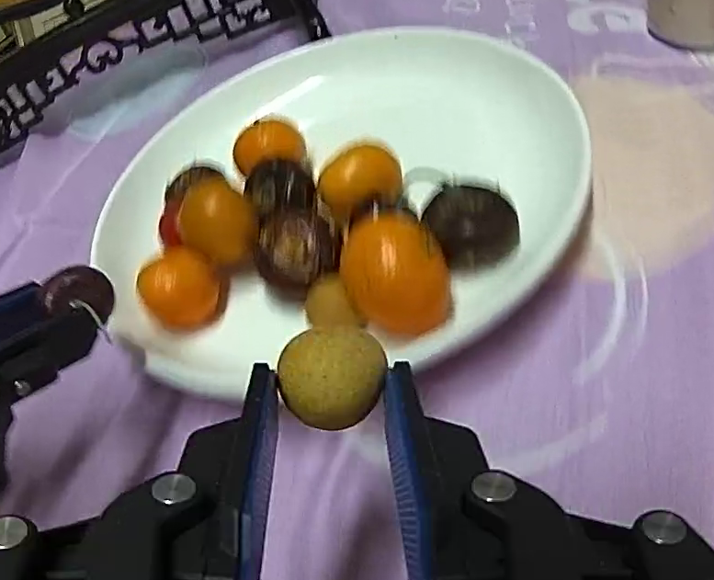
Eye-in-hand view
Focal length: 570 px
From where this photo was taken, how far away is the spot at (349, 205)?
~24.5 centimeters
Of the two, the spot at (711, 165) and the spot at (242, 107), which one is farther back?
the spot at (242, 107)
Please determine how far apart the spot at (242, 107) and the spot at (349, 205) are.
~15.1 centimeters
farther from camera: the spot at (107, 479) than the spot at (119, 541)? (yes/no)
yes
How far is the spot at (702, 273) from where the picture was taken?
~20.3 centimeters
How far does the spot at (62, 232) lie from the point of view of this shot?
~36.1 centimeters
